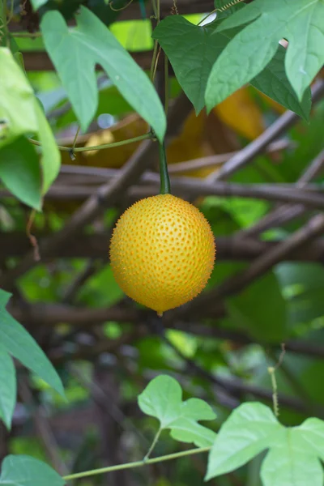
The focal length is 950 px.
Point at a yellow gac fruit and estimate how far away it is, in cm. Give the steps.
Position in the image: (162, 252)
Endpoints: (159, 314), (165, 194)
Apparent size = sqrt((165 - 159)^2 + (314 - 194)^2) = 120 px
True size: about 12.2 cm
Depth = focal length * true size / apparent size = 950 * 12.2 / 120 = 96.6 cm
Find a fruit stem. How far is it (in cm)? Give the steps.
Position in the image: (164, 171)
Endpoints: (162, 142), (165, 193)
Apparent size = sqrt((165 - 162)^2 + (193 - 142)^2) = 51 px
True size: about 5.4 cm
Depth = focal length * true size / apparent size = 950 * 5.4 / 51 = 100.6 cm
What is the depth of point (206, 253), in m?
0.97
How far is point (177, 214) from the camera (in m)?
0.97
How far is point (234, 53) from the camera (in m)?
0.82
